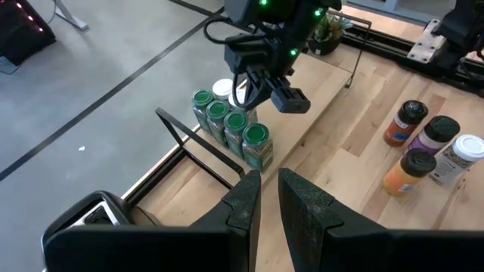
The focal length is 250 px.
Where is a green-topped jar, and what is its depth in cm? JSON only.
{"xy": [258, 150], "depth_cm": 41.0}
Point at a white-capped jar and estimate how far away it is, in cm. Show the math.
Location: (461, 155)
Endpoints: (447, 147), (465, 170)
Size in the image = sqrt((465 - 447)^2 + (170 - 147)^2) = 29 px
Real size: about 4.8 cm
Distance from the camera = focal length * real size / size in the image = 250 * 4.8 / 29 = 41.4 cm
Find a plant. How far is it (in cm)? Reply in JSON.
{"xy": [333, 26], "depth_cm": 63.5}
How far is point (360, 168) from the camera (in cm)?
51.2
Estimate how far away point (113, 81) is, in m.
1.95
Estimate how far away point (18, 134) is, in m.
1.77
